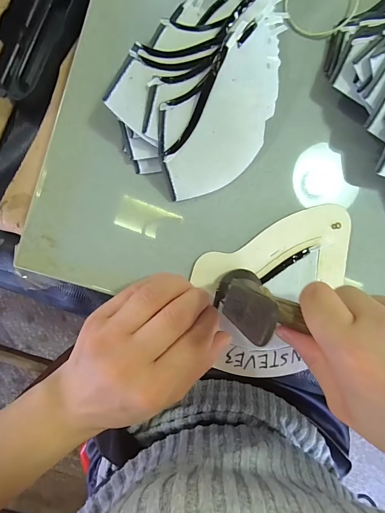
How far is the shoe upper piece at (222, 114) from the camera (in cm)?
20.3
